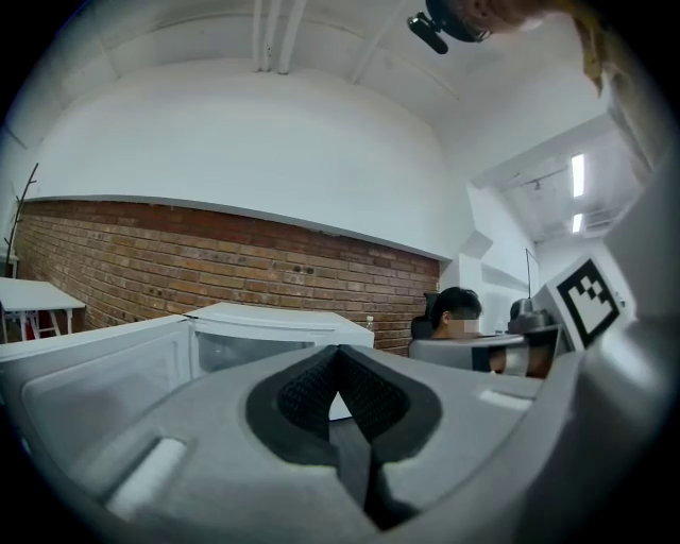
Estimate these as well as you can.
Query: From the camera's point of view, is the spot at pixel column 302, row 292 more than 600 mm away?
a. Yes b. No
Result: a.
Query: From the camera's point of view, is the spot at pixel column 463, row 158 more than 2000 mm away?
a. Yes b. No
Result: b.
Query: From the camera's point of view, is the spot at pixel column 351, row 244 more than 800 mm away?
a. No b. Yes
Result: b.
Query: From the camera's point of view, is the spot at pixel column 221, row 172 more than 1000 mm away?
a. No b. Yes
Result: a.
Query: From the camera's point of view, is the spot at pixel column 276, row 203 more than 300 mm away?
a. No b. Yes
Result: b.
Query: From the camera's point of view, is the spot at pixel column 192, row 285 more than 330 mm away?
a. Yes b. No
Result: a.
